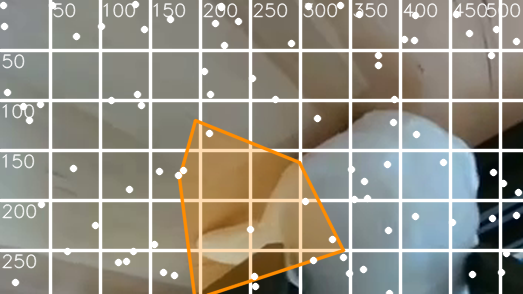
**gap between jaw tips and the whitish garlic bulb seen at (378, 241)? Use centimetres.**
1.3

